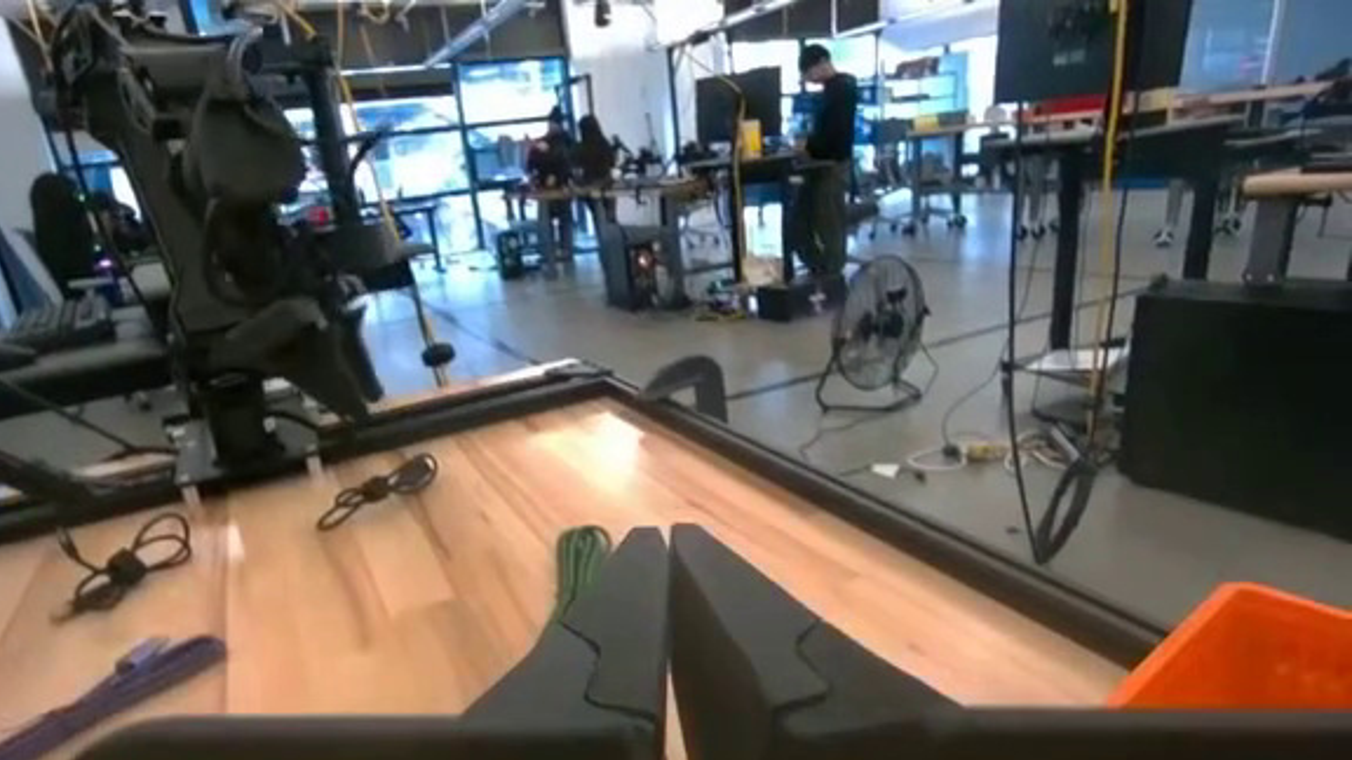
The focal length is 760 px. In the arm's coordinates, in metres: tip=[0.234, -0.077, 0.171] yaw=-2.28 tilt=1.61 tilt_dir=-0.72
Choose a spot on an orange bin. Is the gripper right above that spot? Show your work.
Orange bin: pixel (1254, 655)
Going straight down, the gripper lands: below the image
Error right in the image ≈ 0.221 m
Error up in the image ≈ 0.139 m
Image right, in the arm's axes = (cos(yaw), sin(yaw)) = (cos(-2.28), sin(-2.28)) = (-0.651, -0.759)
Image up, in the arm's axes = (-sin(yaw), cos(yaw)) = (0.759, -0.651)
Move = error right * image right + error up * image up = 0.221 * (-0.651, -0.759) + 0.139 * (0.759, -0.651) = (-0.038, -0.258) m
New position = tip + move = (0.234, -0.077) + (-0.038, -0.258) = (0.196, -0.335) m
Distance to move = sqrt((-0.038)^2 + (-0.258)^2) = 0.261 m
Lined up (within 0.02 m)? 0.261 >= 0.02, so no
